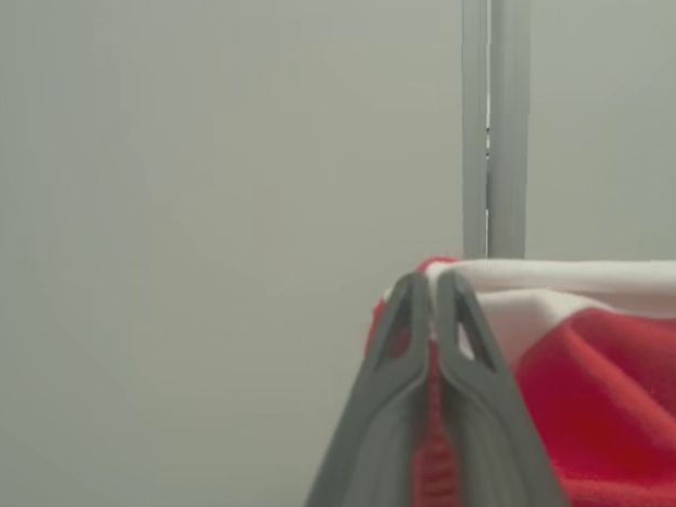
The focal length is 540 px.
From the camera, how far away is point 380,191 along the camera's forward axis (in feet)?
1.620

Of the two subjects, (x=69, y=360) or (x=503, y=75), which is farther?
(x=503, y=75)

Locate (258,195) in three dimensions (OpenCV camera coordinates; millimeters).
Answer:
(-63, -48, 459)

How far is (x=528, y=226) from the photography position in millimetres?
547

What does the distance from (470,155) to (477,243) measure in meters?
0.090

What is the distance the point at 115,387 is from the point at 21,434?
68 millimetres

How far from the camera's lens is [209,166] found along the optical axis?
1.457 ft

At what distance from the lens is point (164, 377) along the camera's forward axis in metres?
0.457

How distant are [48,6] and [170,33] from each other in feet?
0.251

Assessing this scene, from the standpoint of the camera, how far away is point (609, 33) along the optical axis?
1.723 ft

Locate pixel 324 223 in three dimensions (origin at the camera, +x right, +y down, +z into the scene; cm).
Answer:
(-1.0, -2.6, 48.2)

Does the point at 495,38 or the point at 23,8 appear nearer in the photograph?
the point at 23,8

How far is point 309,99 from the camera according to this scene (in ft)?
1.509

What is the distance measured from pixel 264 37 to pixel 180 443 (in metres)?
0.336

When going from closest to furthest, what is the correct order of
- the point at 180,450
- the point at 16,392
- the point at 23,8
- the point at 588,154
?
the point at 23,8 < the point at 16,392 < the point at 180,450 < the point at 588,154

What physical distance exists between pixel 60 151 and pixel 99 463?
0.239m

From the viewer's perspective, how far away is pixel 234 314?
46.9 cm

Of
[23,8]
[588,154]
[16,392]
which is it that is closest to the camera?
[23,8]

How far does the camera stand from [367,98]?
18.69 inches

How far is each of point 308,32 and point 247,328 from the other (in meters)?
0.251

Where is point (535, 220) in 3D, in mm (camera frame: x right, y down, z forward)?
(211, -36, 549)

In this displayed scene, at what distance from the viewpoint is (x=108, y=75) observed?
413mm

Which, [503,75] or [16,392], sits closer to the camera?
[16,392]
